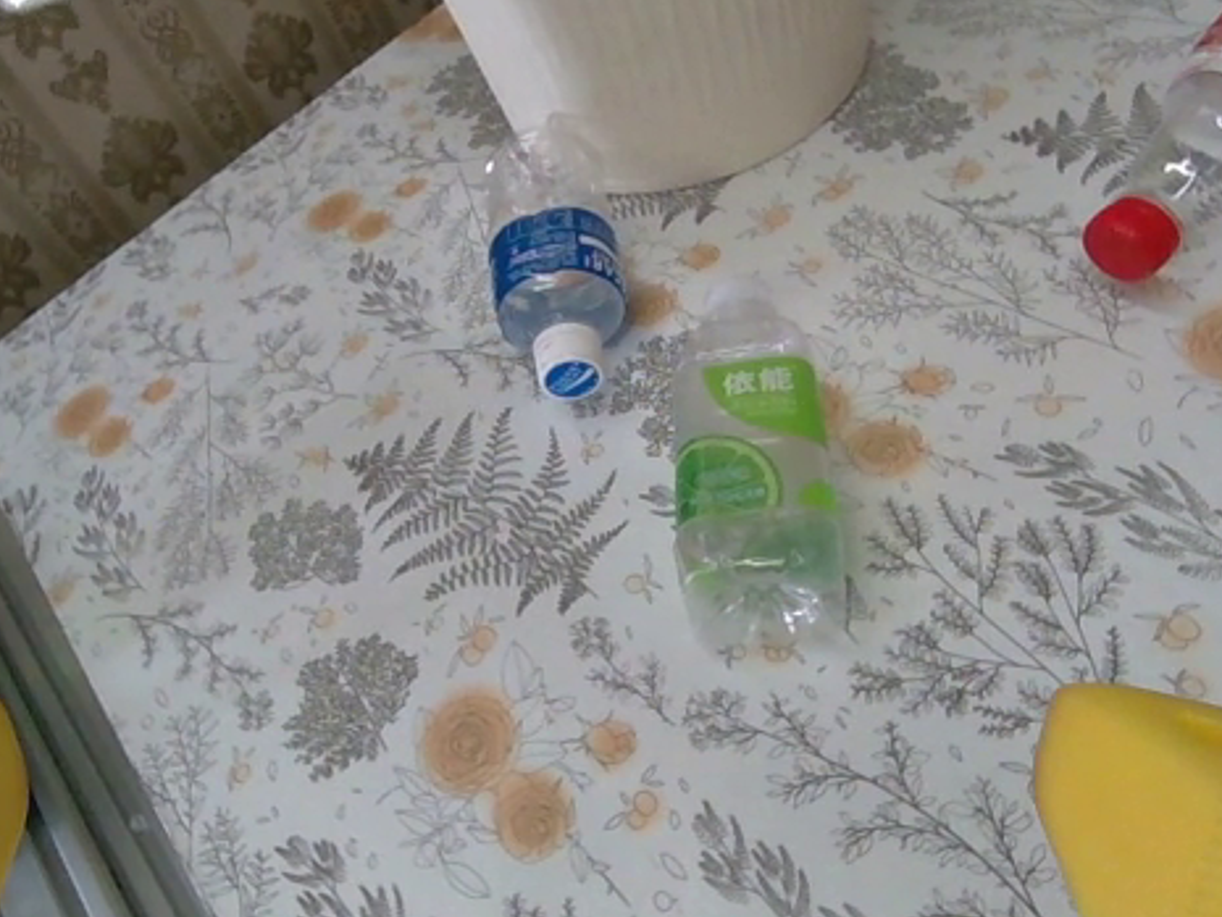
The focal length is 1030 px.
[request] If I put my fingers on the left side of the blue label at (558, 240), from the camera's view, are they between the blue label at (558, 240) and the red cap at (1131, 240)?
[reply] no
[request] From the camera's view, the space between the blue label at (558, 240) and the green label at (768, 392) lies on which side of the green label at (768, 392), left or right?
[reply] left
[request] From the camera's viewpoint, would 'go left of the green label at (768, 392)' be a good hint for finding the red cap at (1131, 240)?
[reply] no
